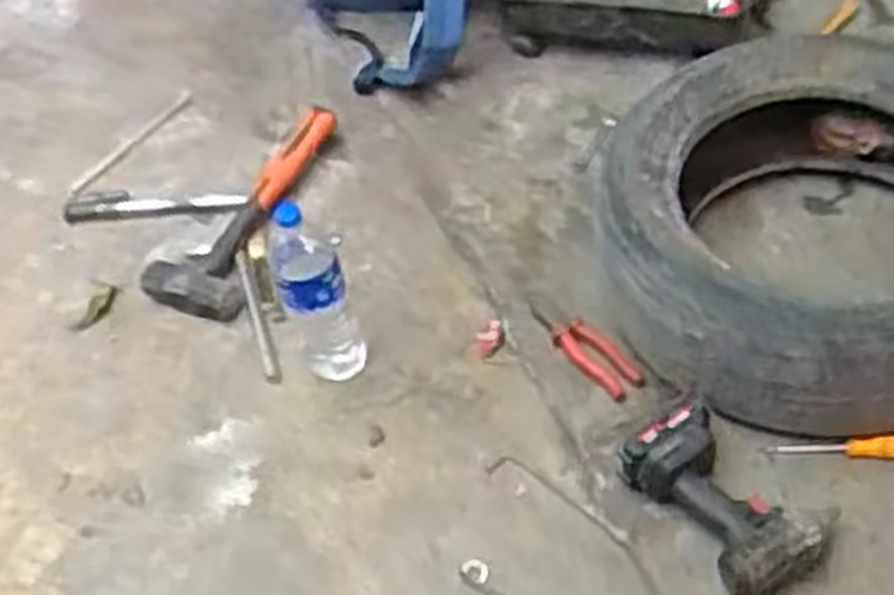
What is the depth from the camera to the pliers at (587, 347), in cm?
142.3
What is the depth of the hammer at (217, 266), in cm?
156.4
